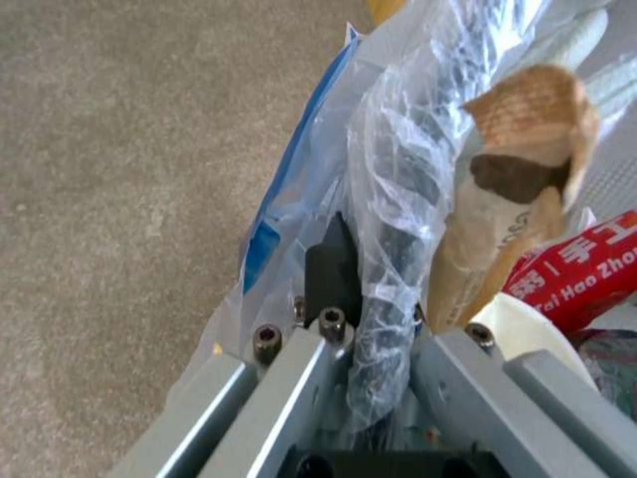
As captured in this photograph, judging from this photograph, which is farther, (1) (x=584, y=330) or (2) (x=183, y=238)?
(2) (x=183, y=238)

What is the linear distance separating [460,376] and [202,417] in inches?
2.47

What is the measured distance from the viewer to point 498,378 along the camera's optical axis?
7.7 cm

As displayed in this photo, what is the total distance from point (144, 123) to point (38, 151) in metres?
0.101

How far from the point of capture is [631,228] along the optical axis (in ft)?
0.569

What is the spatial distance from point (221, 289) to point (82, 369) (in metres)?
0.134

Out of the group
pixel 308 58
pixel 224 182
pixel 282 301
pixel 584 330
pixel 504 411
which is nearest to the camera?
pixel 504 411

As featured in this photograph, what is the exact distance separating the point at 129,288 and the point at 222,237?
0.331 feet

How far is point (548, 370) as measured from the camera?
80 millimetres

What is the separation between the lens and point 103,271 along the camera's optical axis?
31.6 cm

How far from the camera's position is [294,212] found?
0.159 m

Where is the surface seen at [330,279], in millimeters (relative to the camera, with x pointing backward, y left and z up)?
(-113, -5, -10)

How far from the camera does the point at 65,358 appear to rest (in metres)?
0.287

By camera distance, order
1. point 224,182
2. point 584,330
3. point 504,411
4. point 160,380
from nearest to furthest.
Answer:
point 504,411, point 584,330, point 160,380, point 224,182

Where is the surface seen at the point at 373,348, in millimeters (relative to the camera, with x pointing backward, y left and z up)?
(-98, -17, -24)

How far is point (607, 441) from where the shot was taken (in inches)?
2.62

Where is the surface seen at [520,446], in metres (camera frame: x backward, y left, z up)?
(-0.065, -0.041, -0.031)

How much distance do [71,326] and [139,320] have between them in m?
0.056

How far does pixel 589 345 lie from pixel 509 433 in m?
0.171

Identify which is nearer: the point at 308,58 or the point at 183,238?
the point at 183,238

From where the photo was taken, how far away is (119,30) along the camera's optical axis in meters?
0.390

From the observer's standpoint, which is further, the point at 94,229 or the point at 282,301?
the point at 94,229

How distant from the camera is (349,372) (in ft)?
0.329
